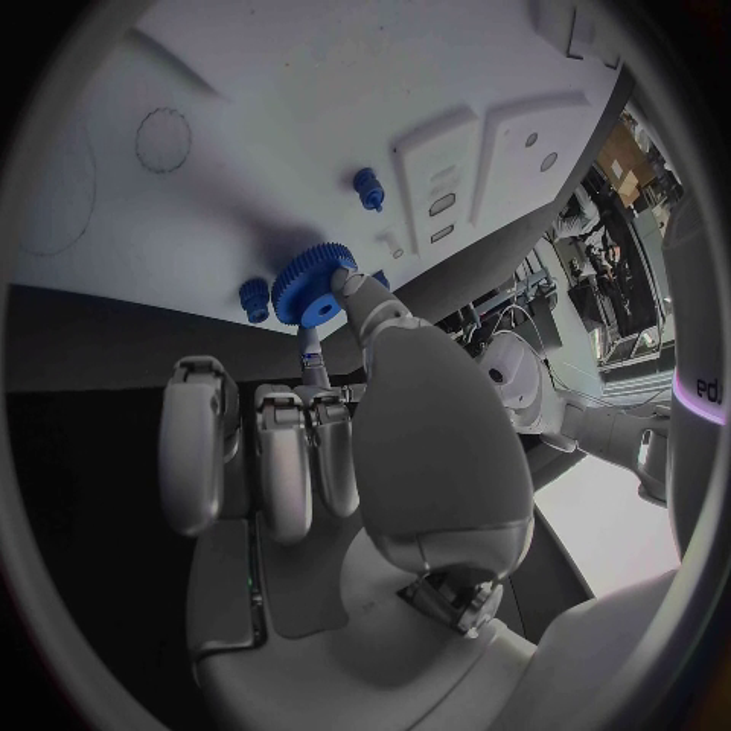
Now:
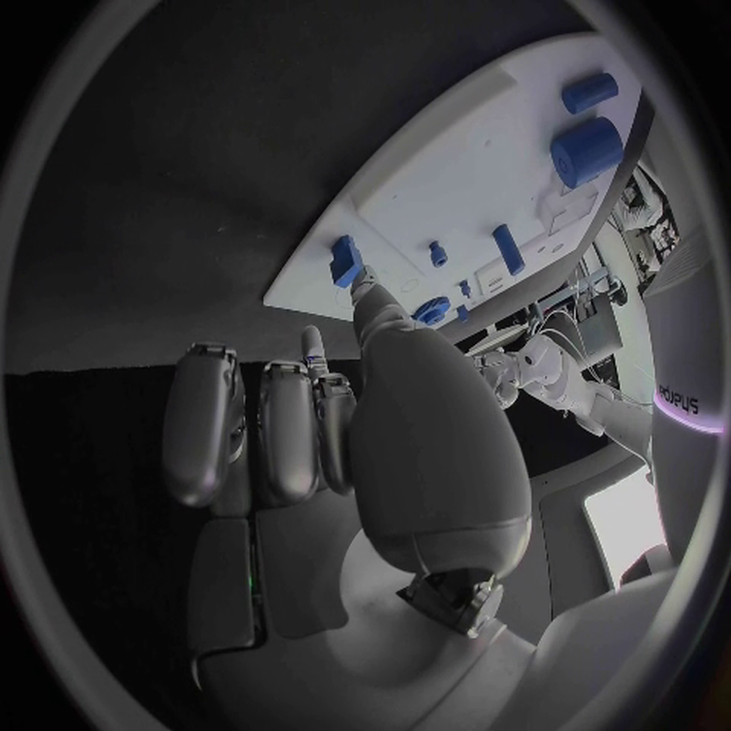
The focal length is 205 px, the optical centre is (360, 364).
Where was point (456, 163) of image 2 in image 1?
out of view
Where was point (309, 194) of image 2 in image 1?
out of view
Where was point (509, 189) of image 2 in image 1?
out of view
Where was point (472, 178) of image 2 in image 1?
out of view
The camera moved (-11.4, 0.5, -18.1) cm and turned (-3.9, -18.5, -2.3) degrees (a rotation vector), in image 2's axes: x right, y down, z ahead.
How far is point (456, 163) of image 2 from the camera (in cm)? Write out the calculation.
Match in image 1: out of view, so can't triangulate
Depth by eye ≈ 8.5 cm
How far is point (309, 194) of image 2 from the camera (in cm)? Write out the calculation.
Match in image 1: out of view, so can't triangulate
Depth by eye ≈ 10.6 cm
